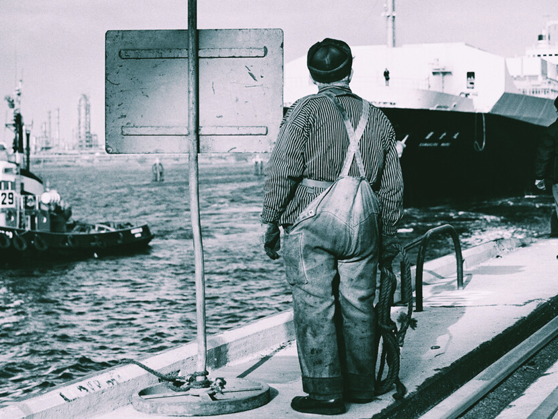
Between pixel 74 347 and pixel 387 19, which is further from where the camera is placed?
pixel 387 19

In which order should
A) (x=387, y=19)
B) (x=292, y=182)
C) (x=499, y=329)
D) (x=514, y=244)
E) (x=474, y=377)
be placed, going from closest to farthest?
(x=292, y=182) < (x=474, y=377) < (x=499, y=329) < (x=514, y=244) < (x=387, y=19)

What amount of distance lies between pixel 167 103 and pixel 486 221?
29.4 metres

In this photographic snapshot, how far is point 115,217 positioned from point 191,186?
5083 centimetres

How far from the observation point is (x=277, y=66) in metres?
4.16

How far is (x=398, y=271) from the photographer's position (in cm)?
779

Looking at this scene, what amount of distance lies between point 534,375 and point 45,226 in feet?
95.2

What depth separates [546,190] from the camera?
9.27m

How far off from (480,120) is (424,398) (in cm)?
3315

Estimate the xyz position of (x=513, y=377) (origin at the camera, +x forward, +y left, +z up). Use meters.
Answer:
(4.46, -1.27, -0.91)

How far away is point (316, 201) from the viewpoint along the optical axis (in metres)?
3.74

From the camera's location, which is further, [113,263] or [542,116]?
[542,116]

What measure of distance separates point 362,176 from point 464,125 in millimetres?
32250

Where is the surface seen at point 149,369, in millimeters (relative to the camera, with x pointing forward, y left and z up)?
(4177, 647, -801)

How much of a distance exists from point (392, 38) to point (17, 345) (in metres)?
31.0

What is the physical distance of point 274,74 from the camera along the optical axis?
13.6 feet

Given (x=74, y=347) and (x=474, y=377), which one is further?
(x=74, y=347)

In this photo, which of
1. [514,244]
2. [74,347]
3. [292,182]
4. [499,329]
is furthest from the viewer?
[74,347]

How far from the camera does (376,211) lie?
12.5ft

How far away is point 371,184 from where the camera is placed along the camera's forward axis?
12.9ft

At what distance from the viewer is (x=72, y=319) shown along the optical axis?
18.6 m

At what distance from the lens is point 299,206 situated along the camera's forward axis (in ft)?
12.7

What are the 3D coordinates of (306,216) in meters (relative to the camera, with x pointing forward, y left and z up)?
(3.74, -0.12, -0.03)
